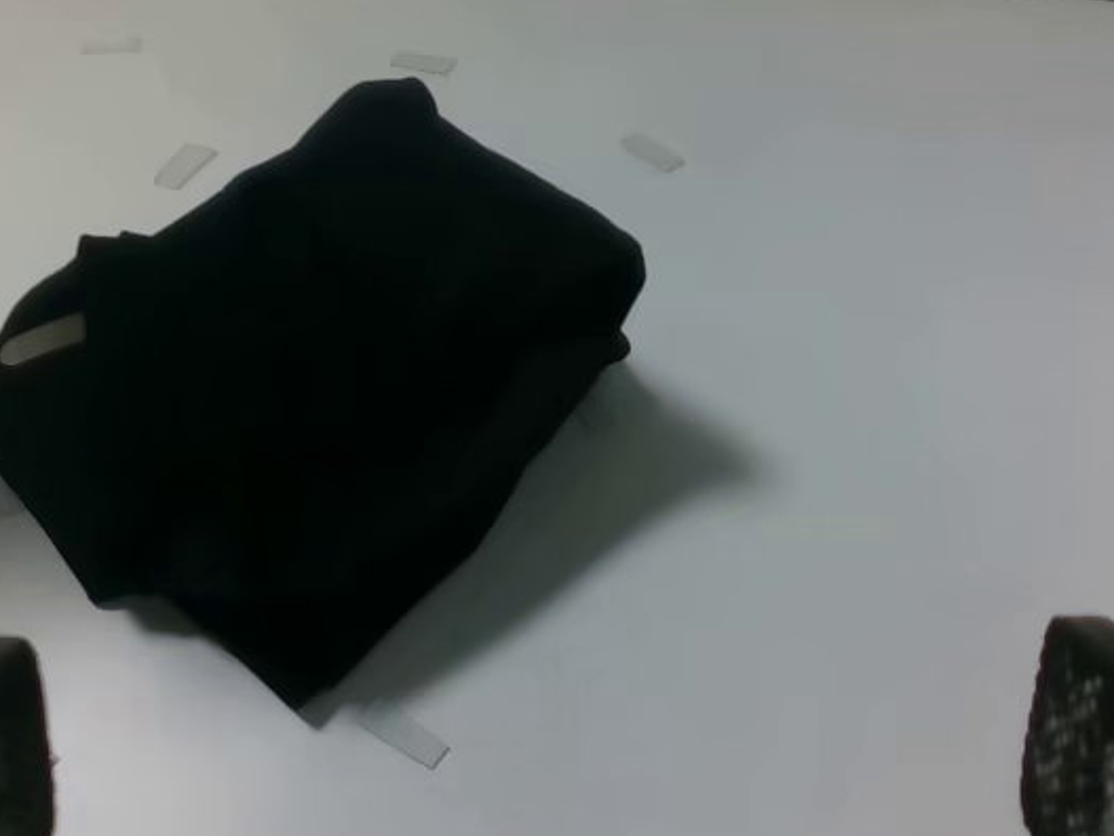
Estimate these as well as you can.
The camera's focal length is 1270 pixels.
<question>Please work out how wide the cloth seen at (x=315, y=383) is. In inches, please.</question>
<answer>8.4</answer>
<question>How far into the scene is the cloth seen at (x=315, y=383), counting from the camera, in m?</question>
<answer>0.452</answer>
